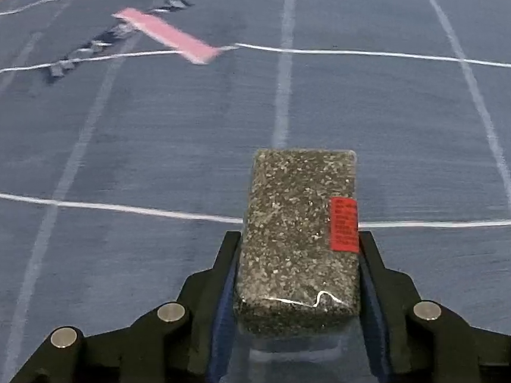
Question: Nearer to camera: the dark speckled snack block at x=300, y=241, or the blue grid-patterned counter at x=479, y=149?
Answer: The dark speckled snack block.

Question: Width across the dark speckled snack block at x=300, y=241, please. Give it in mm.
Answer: Around 33 millimetres.

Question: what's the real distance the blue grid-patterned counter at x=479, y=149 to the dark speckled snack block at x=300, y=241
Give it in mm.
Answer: Around 136 millimetres.

